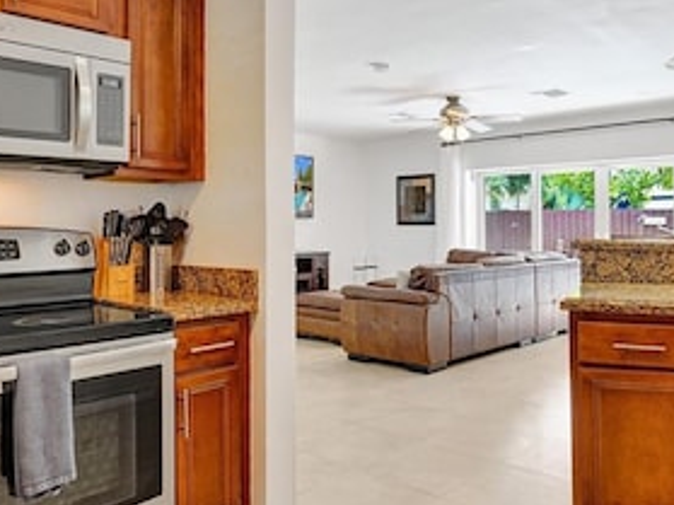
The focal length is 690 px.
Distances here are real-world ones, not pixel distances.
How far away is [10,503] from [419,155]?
798cm

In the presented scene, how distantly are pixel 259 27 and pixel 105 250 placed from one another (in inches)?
40.6

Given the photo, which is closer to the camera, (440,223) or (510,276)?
(510,276)

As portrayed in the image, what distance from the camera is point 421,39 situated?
4.71 metres

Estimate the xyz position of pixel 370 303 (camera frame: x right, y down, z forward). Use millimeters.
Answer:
(315, 409, 5732)

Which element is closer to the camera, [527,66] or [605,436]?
[605,436]

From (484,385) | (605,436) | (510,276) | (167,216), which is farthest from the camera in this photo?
(510,276)

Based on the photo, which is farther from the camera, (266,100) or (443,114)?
(443,114)

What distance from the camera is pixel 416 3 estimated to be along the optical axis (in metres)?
3.94

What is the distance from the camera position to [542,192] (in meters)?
8.30

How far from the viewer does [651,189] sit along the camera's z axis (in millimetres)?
7294

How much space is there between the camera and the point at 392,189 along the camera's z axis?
9754 mm

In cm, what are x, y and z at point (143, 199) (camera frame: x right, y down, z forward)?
(-76, -22, 292)

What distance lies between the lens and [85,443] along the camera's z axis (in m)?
2.07

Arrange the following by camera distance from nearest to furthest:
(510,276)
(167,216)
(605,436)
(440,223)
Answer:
(605,436)
(167,216)
(510,276)
(440,223)

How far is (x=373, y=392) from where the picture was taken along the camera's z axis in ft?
15.9

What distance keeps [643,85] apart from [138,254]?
5.00m

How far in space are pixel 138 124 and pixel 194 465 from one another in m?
1.23

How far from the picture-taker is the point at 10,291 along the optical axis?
2.44m

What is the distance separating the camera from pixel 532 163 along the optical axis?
826cm

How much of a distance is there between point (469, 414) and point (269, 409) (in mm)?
2062

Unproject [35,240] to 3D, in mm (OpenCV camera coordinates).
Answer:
(-1004, -49, 2502)

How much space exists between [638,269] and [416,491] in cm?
137
